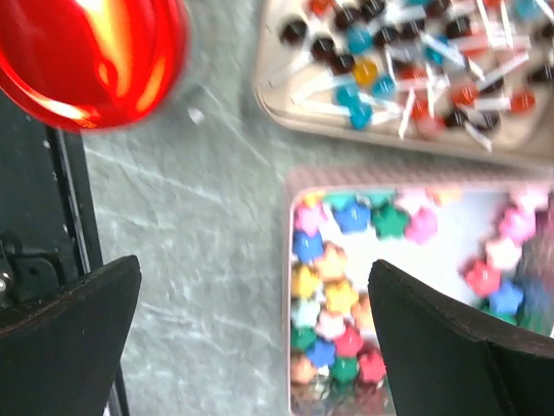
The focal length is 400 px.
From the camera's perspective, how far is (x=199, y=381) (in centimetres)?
32.2

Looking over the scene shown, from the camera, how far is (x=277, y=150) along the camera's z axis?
258 mm

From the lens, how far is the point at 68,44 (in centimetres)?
12.3

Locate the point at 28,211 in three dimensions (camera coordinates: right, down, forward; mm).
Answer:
(-166, 2, 262)

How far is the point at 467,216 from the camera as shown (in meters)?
0.28

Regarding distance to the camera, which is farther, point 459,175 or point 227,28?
point 459,175

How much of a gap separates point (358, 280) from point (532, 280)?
11.8cm

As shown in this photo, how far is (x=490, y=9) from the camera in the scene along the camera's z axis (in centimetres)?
23.1

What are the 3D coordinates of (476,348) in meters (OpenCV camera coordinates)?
(0.036, 0.025, 0.073)

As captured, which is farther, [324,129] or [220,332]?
[220,332]

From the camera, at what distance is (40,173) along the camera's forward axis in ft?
0.83

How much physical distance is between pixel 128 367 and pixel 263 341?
111 millimetres

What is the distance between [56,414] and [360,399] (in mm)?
257

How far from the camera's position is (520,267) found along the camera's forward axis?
0.947 feet

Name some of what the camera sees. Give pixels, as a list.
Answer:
- star tray (289, 311)

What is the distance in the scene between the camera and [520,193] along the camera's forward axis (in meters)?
0.26

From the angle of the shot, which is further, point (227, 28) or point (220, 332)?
point (220, 332)

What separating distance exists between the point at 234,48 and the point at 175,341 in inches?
8.52
